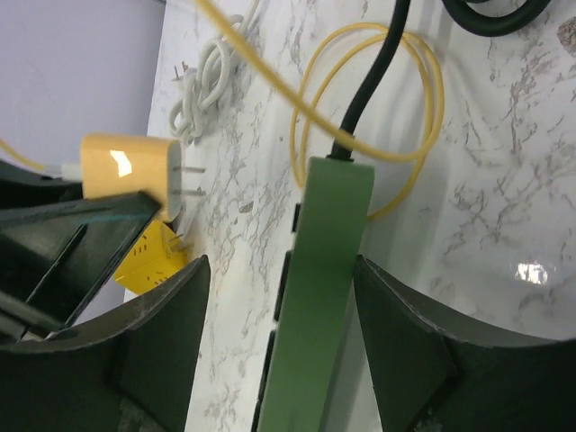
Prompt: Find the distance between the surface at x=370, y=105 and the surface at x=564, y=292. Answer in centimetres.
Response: Estimated: 13.1 centimetres.

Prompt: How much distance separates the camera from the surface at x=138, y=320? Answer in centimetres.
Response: That's 8.3 centimetres.

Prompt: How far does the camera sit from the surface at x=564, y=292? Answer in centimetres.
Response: The surface at x=564, y=292 sits about 11.7 centimetres away.

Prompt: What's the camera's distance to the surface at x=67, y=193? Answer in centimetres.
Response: Depth: 20.3 centimetres.

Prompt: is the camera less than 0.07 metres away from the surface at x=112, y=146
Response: No

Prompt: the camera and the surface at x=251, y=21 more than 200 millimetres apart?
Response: Yes

